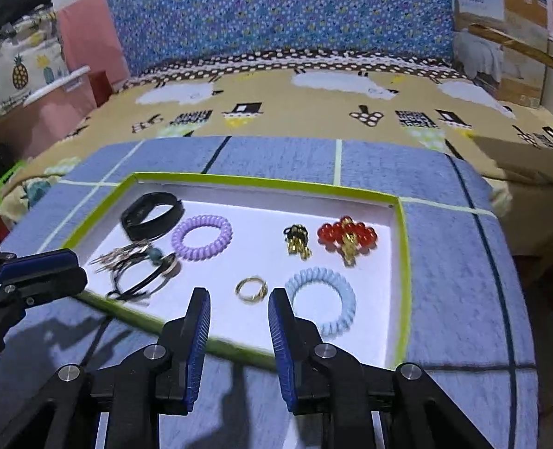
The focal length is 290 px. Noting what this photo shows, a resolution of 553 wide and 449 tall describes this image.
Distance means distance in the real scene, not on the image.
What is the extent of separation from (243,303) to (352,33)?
1.326 m

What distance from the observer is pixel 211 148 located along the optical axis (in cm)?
37.6

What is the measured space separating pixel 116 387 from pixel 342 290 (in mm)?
165

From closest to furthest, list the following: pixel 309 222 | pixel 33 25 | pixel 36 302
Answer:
pixel 36 302, pixel 309 222, pixel 33 25

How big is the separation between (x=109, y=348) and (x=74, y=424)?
0.153 metres

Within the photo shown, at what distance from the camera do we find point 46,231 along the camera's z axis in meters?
0.274

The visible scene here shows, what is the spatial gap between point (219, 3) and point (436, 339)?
55.96 inches

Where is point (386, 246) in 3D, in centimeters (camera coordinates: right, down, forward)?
(9.4, 1.8, 23.0)

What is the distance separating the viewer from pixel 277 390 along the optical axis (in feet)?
0.498

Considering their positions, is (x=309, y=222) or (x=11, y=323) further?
(x=309, y=222)

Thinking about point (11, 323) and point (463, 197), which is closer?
point (11, 323)

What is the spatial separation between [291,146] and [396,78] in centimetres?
80.2

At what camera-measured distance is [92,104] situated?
1.013 meters

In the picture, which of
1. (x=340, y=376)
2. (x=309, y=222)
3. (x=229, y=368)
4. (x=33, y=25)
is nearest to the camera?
(x=340, y=376)

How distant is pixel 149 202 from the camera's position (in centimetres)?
28.0

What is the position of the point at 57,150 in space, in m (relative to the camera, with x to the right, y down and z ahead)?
(-0.615, -0.218, 0.618)

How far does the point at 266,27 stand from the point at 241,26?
114mm

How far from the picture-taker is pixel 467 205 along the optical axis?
259 millimetres

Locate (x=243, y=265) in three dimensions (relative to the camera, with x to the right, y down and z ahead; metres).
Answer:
(-0.026, 0.033, 0.225)

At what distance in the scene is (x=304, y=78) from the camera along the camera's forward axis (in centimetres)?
87.5

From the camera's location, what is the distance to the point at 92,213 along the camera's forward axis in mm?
240

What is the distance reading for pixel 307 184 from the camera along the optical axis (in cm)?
24.8
